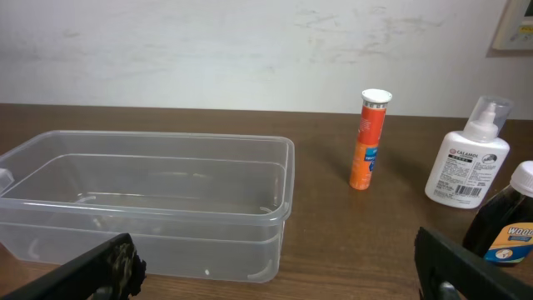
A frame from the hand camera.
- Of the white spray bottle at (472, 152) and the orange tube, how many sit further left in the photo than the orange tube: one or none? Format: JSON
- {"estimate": "none"}
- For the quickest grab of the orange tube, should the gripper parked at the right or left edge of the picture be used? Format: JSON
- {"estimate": "right"}
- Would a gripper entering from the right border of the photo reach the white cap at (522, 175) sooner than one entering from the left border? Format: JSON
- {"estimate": "yes"}
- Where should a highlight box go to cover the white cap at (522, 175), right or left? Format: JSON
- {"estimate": "right"}
